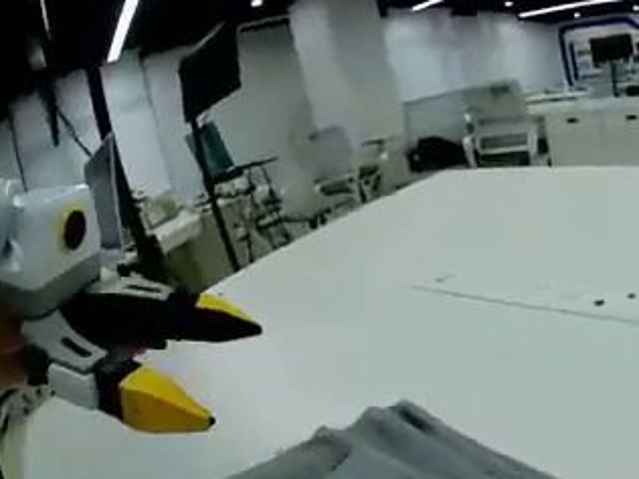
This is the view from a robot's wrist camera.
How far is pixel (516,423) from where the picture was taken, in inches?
9.6 inches
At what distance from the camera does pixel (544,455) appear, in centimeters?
20.9 centimeters
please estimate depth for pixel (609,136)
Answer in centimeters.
211.0 centimeters
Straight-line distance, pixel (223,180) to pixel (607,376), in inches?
76.7 inches
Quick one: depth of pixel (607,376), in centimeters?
24.4 centimeters
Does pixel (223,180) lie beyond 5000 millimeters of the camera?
no
